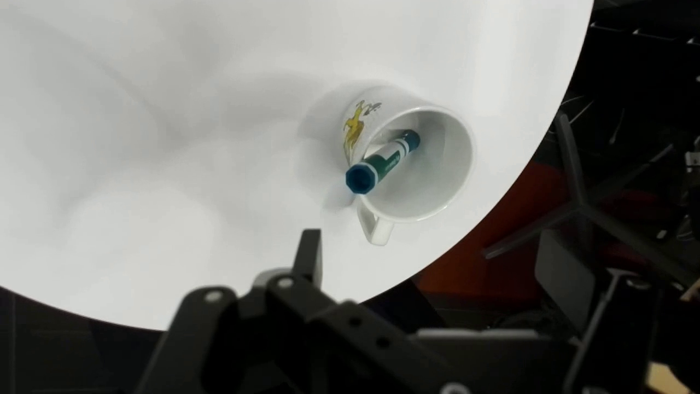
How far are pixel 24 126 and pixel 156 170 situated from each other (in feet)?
0.293

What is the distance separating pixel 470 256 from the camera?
1644mm

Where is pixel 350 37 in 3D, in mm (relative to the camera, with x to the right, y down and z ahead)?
(-2, -131, 326)

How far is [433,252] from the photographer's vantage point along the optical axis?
0.472 m

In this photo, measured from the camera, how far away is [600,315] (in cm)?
9.4

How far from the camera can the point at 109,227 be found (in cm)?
34.3

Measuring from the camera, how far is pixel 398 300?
528 millimetres

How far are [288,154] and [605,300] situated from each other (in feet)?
0.959

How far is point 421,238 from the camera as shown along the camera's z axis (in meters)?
0.456

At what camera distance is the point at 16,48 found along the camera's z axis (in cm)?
26.4

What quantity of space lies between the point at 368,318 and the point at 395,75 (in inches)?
11.64

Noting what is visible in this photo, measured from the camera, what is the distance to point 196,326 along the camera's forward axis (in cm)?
9.6

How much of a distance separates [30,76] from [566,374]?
0.346 meters

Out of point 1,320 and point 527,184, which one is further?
point 527,184

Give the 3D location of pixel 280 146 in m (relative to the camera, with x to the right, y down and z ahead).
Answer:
(-0.063, -0.046, 0.353)

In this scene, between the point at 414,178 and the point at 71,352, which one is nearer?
the point at 414,178

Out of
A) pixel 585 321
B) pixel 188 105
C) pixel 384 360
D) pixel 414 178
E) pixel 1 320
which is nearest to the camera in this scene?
pixel 384 360

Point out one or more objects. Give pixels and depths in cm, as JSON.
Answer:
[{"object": "green marker", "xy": [385, 162], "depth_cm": 28.3}]
